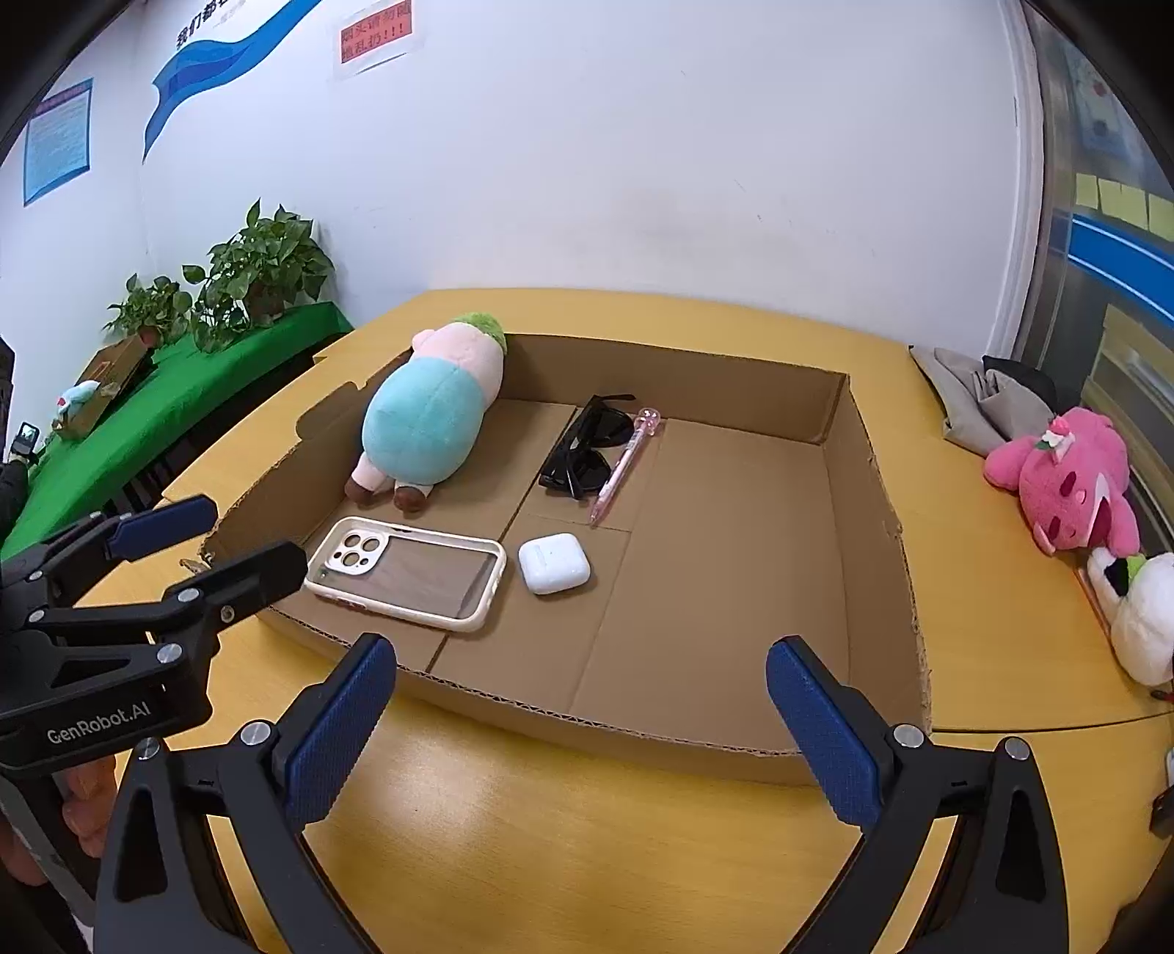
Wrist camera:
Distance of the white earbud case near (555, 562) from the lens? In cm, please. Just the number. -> 27.6
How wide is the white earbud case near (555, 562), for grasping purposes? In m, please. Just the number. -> 0.043
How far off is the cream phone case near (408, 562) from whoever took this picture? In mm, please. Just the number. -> 306
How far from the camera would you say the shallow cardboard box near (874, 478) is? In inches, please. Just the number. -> 10.0
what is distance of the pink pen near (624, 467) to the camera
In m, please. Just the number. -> 0.373
